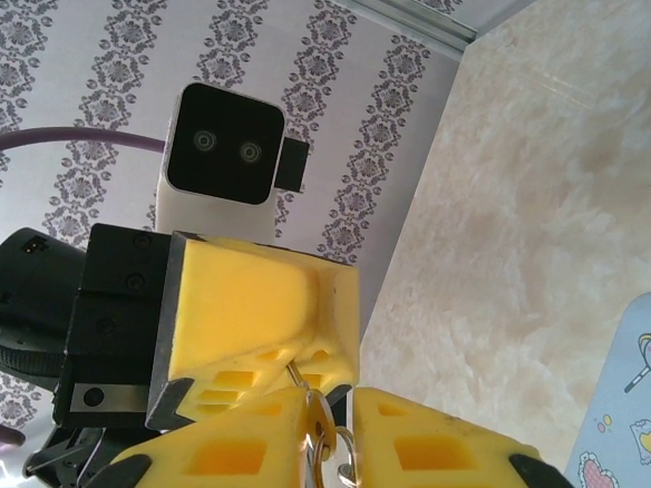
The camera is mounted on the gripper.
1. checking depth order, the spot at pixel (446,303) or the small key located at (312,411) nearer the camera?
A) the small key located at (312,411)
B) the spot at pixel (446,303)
A
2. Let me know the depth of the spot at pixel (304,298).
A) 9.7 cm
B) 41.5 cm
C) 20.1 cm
A
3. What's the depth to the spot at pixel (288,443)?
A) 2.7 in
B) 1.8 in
A
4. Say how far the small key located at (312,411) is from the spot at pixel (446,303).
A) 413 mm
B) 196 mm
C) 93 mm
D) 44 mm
A
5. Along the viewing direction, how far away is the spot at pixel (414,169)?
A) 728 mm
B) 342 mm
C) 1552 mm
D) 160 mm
A
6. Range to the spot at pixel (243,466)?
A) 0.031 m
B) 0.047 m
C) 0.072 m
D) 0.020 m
C
